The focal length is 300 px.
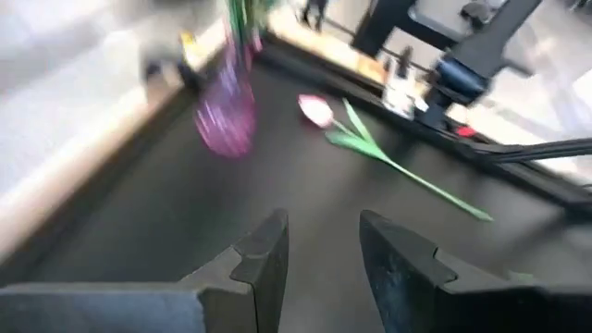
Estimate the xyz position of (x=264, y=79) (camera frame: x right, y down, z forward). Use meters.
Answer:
(-0.056, -0.147, 0.487)

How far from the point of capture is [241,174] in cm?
36.9

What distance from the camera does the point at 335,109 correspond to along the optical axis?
496 mm

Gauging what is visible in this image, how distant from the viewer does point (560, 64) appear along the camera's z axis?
3276 mm

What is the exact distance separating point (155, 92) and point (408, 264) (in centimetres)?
40.2

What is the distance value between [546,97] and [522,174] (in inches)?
120.75

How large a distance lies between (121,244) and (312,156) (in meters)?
0.25

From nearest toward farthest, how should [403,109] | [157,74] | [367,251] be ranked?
[367,251]
[157,74]
[403,109]

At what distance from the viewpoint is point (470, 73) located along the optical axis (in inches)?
17.27

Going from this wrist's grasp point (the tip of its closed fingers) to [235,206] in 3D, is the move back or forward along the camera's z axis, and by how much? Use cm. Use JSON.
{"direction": "forward", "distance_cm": 23.1}

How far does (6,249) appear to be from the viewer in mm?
238

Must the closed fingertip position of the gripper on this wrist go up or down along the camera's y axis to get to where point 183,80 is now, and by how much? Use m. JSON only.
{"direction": "up", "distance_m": 0.142}

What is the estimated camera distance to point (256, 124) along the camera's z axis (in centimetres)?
42.3

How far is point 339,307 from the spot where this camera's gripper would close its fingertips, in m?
0.24

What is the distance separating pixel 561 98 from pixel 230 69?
144.10 inches

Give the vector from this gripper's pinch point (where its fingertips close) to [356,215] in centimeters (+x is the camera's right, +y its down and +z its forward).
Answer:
(6.5, 4.0, 27.8)

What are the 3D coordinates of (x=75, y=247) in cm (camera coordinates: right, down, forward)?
(-20.1, 7.0, 26.7)

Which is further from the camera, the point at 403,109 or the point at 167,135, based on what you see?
the point at 403,109

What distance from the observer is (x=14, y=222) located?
0.25 m

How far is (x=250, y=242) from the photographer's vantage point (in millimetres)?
76

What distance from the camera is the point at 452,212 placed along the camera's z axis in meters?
0.45

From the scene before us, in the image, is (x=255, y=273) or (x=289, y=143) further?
(x=289, y=143)

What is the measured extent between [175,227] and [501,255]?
442 mm

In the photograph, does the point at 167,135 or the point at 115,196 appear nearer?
the point at 115,196

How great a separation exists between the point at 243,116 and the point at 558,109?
135.80 inches

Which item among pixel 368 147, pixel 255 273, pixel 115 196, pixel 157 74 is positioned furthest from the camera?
pixel 368 147

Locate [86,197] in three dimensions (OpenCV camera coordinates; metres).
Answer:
(-0.208, 0.028, 0.291)
